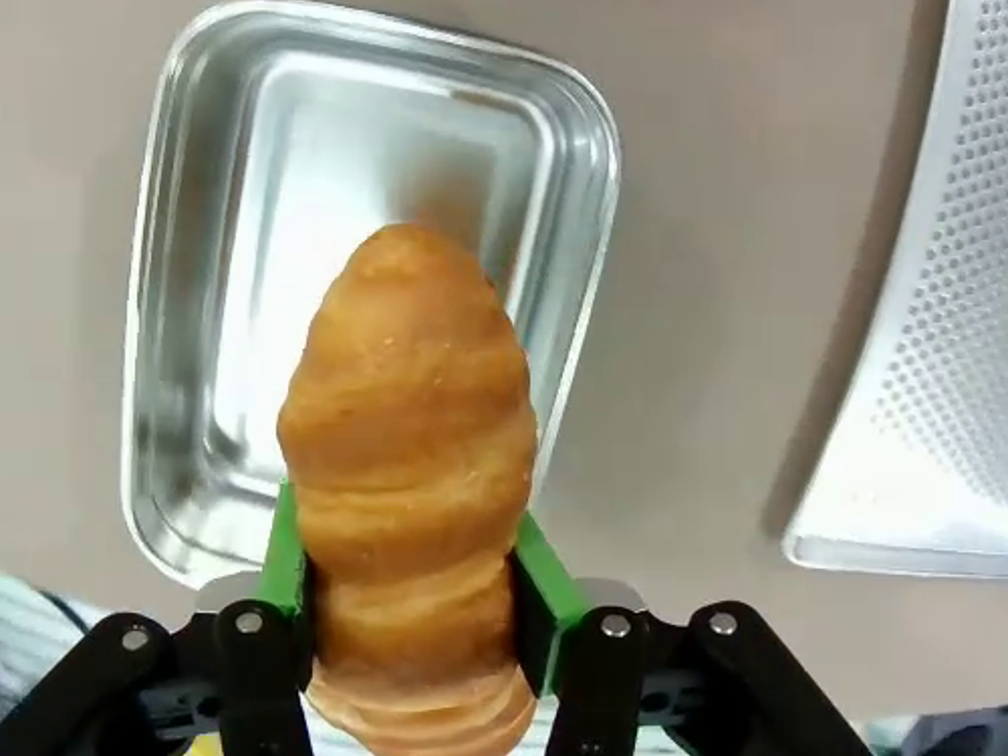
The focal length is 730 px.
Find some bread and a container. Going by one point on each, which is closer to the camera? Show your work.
Bread: at (406, 420), depth ≈ 11.0 cm
Container: at (317, 123), depth ≈ 22.9 cm
Depths: 11.0 < 22.9
Closer: bread
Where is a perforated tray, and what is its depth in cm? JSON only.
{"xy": [938, 476], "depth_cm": 26.6}
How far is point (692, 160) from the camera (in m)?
0.236
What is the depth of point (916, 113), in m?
0.224
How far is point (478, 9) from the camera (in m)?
0.225
